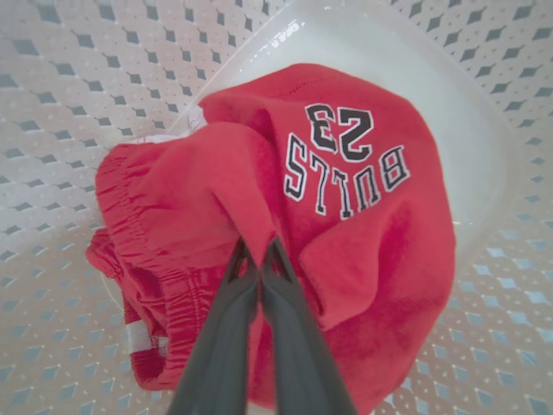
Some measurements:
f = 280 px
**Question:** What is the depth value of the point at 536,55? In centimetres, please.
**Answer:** 11.3 centimetres

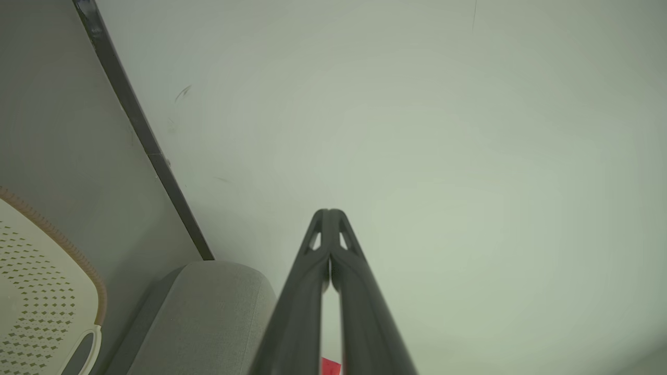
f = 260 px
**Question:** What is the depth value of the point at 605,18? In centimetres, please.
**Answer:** 54.0 centimetres

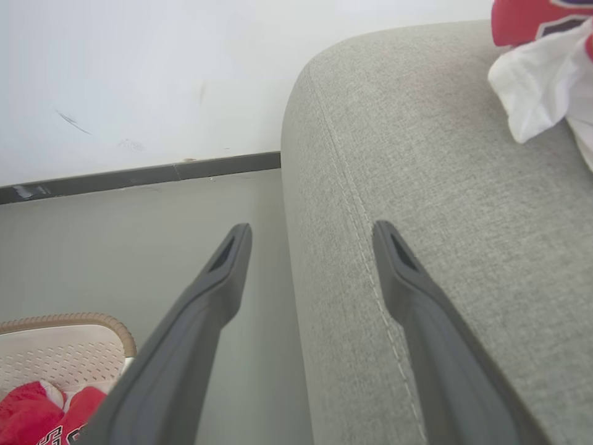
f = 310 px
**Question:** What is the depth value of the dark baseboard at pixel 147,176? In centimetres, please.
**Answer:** 70.5 centimetres

